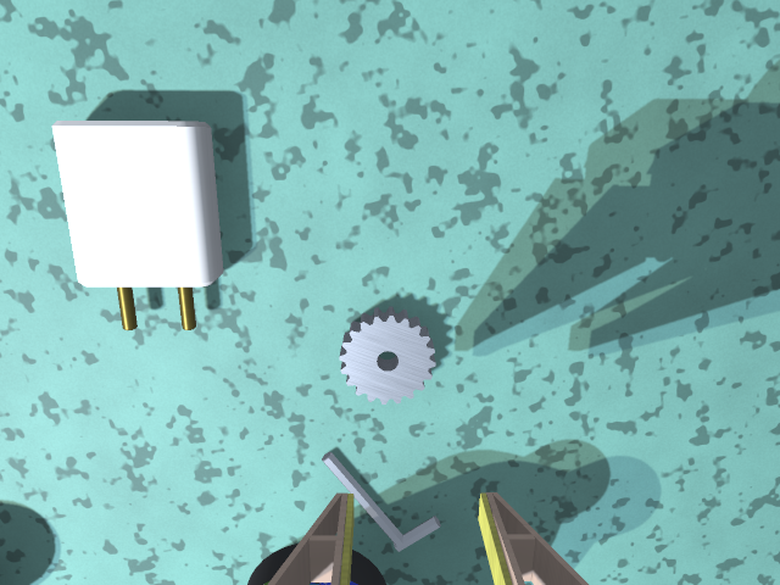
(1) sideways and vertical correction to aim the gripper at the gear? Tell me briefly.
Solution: 0.5 cm left and 1.9 cm up.
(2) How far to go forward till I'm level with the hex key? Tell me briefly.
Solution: Around 4.9 cm forward.
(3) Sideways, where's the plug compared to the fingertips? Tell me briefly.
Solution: Looks like 7.8 cm left.
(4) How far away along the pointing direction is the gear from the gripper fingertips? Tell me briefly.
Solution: Something like 4.4 cm.
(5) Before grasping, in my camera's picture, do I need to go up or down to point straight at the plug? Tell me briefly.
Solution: Needs to go up.
